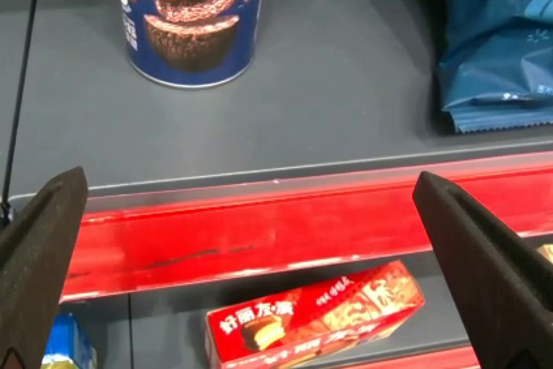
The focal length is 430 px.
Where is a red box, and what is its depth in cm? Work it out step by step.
Location: (316, 321)
Edges: (216, 350), (421, 293)
Size in pixels = sqrt((421 - 216)**2 + (350 - 293)**2) = 213 px
Physical size ~ 23.8 cm
Distance from the camera = focal length * physical size / size in pixels = 430 * 23.8 / 213 = 48.0 cm
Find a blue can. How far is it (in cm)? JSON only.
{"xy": [191, 9], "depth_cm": 18.5}
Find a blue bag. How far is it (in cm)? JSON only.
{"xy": [539, 41], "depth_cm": 17.8}
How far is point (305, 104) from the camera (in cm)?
21.2
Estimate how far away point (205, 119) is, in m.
0.203
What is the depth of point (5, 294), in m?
0.078
